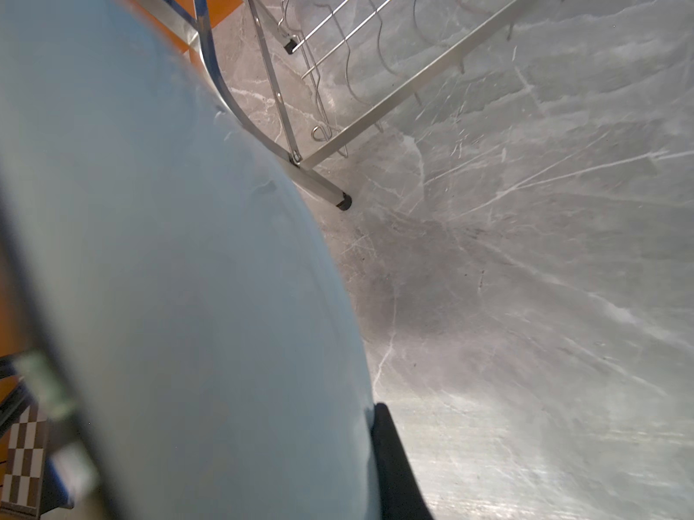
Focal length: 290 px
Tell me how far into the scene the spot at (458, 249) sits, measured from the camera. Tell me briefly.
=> Around 23.6 centimeters.
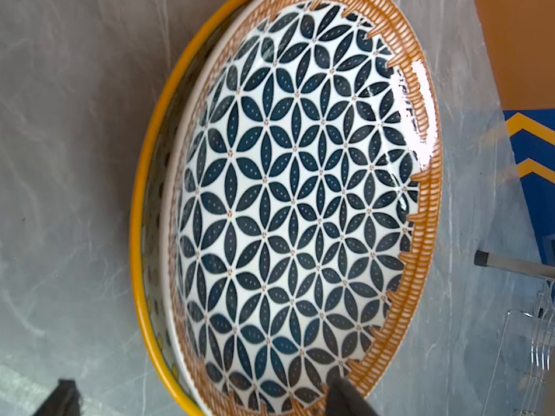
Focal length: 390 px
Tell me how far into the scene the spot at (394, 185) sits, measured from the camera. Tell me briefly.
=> Around 26.7 centimeters.
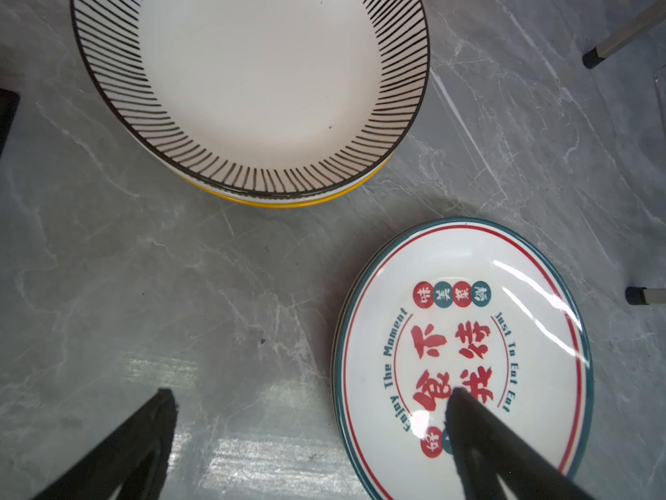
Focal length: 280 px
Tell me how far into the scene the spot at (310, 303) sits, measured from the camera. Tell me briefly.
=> Around 20.0 centimeters.
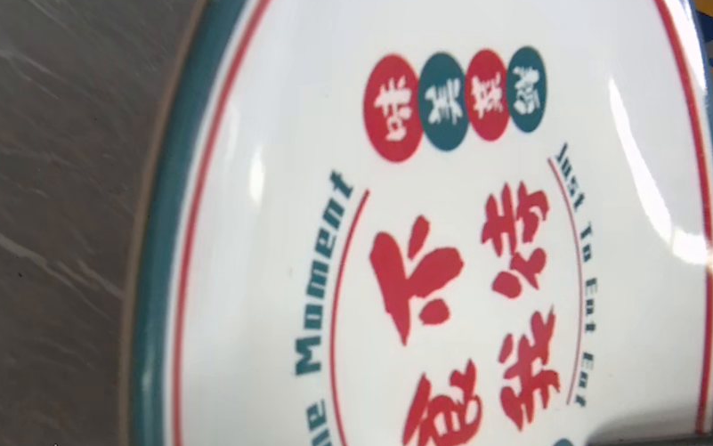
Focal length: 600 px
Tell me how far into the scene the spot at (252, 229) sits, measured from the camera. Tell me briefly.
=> Around 8.5 centimeters.
